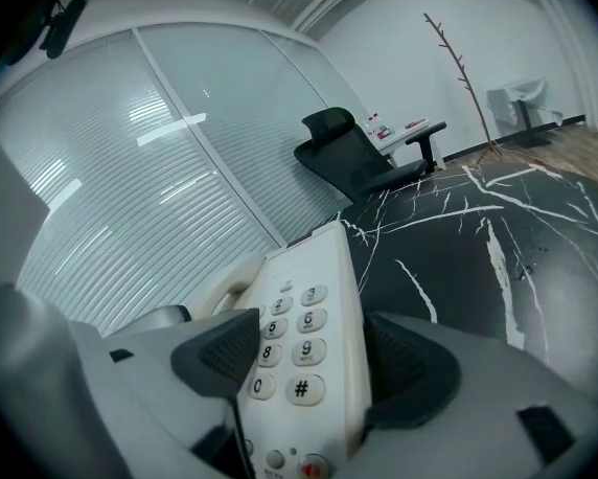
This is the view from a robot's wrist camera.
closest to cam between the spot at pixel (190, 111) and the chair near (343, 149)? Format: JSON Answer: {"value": "spot at pixel (190, 111)"}
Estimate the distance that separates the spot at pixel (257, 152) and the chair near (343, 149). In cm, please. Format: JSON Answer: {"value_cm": 44.4}
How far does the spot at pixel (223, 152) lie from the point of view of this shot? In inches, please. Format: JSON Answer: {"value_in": 22.1}
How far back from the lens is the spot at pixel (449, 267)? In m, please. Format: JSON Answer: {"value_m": 0.119}
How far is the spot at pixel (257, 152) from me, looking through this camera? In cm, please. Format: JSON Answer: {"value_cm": 65.4}
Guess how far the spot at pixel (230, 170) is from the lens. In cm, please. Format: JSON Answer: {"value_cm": 57.2}
